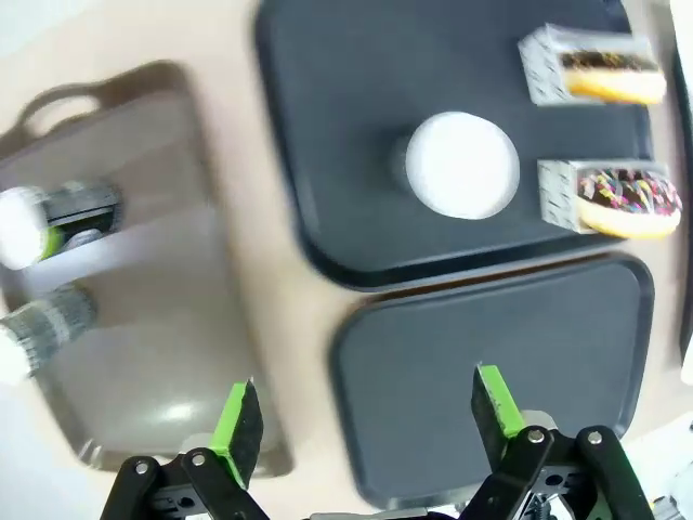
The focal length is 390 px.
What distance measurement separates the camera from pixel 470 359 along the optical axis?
35.0 cm

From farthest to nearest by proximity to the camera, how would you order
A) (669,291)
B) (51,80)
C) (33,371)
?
(669,291), (51,80), (33,371)

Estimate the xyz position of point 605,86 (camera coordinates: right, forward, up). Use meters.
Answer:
(0.167, 0.200, 0.129)

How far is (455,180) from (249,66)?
19.8 centimetres

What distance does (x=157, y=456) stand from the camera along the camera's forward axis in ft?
1.24

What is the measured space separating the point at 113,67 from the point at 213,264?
0.20 meters

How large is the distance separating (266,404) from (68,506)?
447 millimetres

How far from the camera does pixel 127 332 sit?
330mm

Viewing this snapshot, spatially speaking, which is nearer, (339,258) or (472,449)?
(339,258)

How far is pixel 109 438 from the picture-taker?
1.221 feet

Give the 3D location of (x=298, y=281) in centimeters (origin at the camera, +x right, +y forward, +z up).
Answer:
(-4.7, 32.3, -0.1)

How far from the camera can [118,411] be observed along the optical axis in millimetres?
359

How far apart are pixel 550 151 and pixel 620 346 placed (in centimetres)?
22.9

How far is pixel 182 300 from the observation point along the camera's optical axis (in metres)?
0.32

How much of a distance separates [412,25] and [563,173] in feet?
0.54

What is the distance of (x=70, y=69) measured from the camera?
0.25 m

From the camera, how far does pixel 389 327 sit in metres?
0.34

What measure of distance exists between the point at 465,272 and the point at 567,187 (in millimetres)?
111

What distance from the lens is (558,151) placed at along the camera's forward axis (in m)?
0.29

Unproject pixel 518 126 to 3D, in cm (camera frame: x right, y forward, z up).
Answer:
(13.4, 28.5, 12.7)

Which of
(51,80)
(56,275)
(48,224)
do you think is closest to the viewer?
(48,224)

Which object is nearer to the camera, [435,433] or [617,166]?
[617,166]

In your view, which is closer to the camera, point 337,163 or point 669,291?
point 337,163
